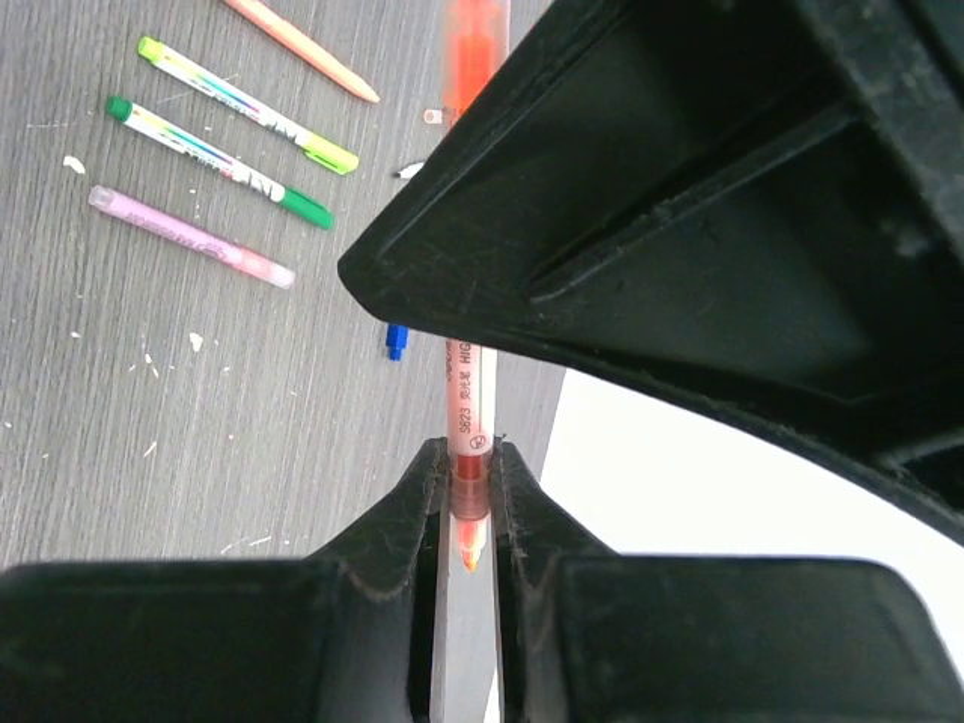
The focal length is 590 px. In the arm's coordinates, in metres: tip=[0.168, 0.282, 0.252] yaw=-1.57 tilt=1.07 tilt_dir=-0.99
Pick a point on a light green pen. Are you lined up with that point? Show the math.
Light green pen: pixel (323, 151)
Spot straight below the gripper: (45, 305)
Offset right in the image ≈ 0.167 m
Offset up in the image ≈ 0.063 m
Image right, in the arm's axes = (cos(yaw), sin(yaw)) = (cos(-1.57), sin(-1.57)) = (0.001, -1.000)
Image up, in the arm's axes = (-sin(yaw), cos(yaw)) = (1.000, 0.001)
Move = offset right * image right + offset up * image up = 0.167 * (0.001, -1.000) + 0.063 * (1.000, 0.001) = (0.063, -0.167) m
Target = tip + move = (0.168, 0.282) + (0.063, -0.167) = (0.231, 0.115) m
Length of the move = sqrt(0.063^2 + (-0.167)^2) = 0.178 m
Lined up (within 0.02 m)? 0.178 >= 0.02, so no
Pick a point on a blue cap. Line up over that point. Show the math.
Blue cap: pixel (399, 345)
Spot straight below the gripper: (45, 305)
Offset right in the image ≈ 0.228 m
Offset up in the image ≈ -0.083 m
Image right, in the arm's axes = (cos(yaw), sin(yaw)) = (cos(-1.57), sin(-1.57)) = (0.001, -1.000)
Image up, in the arm's axes = (-sin(yaw), cos(yaw)) = (1.000, 0.001)
Move = offset right * image right + offset up * image up = 0.228 * (0.001, -1.000) + (-0.083) * (1.000, 0.001) = (-0.083, -0.228) m
Target = tip + move = (0.168, 0.282) + (-0.083, -0.228) = (0.085, 0.054) m
Length of the move = sqrt((-0.083)^2 + (-0.228)^2) = 0.243 m
Lined up before moving (within 0.02 m)? 0.243 >= 0.02, so no
